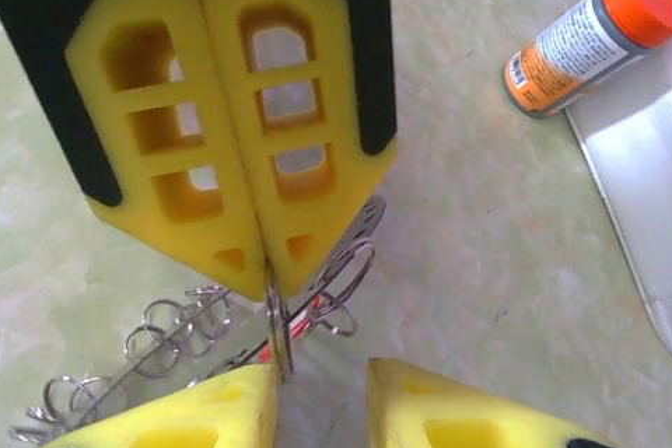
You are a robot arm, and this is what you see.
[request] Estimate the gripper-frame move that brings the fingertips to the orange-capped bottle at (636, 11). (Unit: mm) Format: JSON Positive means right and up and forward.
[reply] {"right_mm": 187, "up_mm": 26, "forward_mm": 256}
